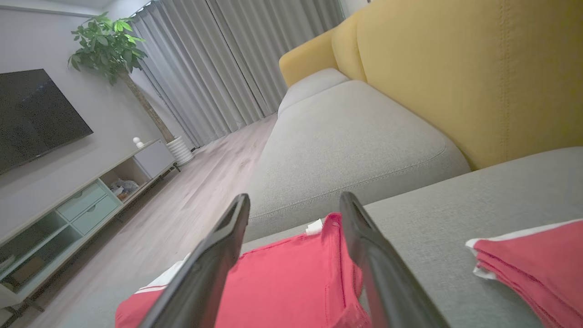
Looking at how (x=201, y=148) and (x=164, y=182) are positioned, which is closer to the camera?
(x=164, y=182)

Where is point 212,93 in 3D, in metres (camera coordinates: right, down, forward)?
(-1.226, -1.372, 3.441)

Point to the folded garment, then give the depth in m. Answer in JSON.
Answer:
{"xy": [533, 264], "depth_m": 0.149}

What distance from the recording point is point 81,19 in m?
2.575

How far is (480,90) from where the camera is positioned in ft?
1.242

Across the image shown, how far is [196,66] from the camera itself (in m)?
3.265

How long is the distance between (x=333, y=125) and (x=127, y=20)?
3676 mm

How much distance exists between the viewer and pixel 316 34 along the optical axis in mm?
2979

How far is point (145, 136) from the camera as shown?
3.004 m

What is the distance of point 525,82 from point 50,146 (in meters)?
2.922

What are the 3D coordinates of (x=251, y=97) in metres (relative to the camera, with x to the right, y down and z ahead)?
(-0.620, -1.295, 3.436)

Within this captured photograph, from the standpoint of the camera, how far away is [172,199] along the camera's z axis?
6.831ft

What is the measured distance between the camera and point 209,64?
10.655ft

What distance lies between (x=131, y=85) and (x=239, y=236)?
352.7 centimetres

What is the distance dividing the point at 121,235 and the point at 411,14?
2371 millimetres

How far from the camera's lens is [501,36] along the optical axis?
1.021ft

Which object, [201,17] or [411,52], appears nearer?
[411,52]

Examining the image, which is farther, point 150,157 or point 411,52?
point 150,157
